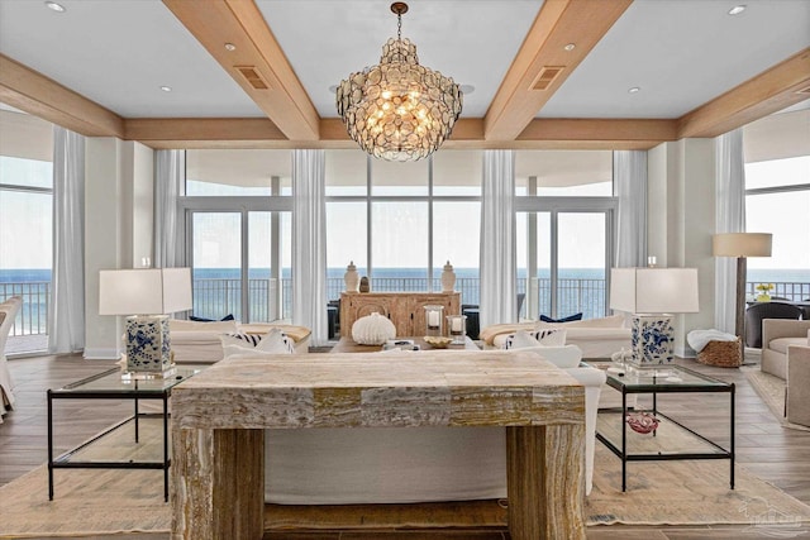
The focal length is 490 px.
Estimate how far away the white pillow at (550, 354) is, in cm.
254.7
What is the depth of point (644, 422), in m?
2.979
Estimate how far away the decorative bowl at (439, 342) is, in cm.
441.8
